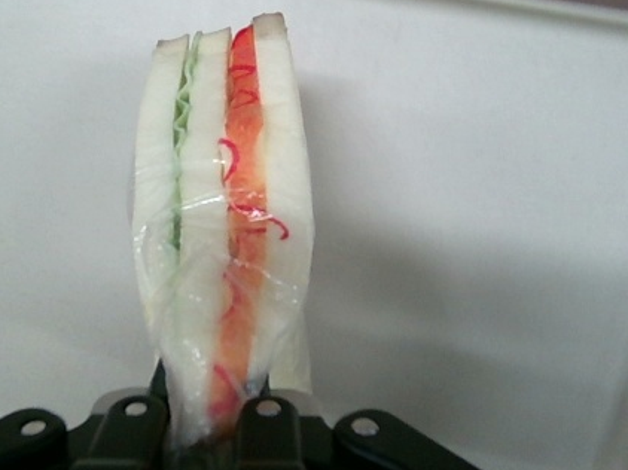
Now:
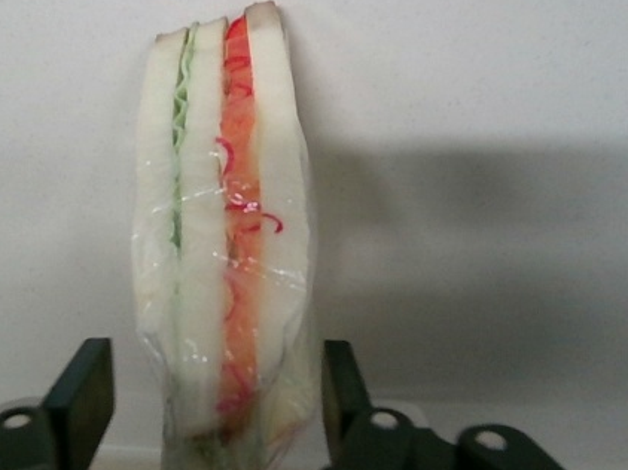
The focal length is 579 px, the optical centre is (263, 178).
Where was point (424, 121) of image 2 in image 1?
[412, 240]
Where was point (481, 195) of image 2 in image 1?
[444, 307]
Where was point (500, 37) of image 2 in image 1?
[481, 192]
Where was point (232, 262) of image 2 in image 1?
moved
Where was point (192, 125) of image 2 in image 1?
moved
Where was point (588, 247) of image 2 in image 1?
[517, 365]
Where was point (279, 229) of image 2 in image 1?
moved
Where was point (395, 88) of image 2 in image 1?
[395, 211]
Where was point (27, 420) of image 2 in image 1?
on the gripper
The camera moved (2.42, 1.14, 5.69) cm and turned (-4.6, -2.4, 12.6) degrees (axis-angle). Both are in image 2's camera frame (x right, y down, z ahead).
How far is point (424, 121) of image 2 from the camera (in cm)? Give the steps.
In image 1: (412, 240)
Lens distortion: small
With the camera's turn undone = (412, 240) rotated by (4.6, 2.4, -12.6) degrees = (442, 157)
Disparity in y = 157 - 121 = 36 px
Pixels from centre = 157 - 178 = -21 px
Depth = (focal length * move down - pixels from centre * move ahead) / disparity = (579 * 1.14 - (-21) * 5.69) / 36 = (660.06 - (-119.49)) / 36 = 779.55 / 36 = 21.7 cm
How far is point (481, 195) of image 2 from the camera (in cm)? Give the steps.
In image 1: (444, 307)
Lens distortion: small
With the camera's turn undone = (444, 307) rotated by (4.6, 2.4, -12.6) degrees = (487, 216)
Disparity in y = 216 - 195 = 21 px
Pixels from centre = 216 - 178 = 38 px
Depth = (focal length * move down - pixels from centre * move ahead) / disparity = (579 * 1.14 - 38 * 5.69) / 21 = (660.06 - 216.22) / 21 = 443.84 / 21 = 21.1 cm
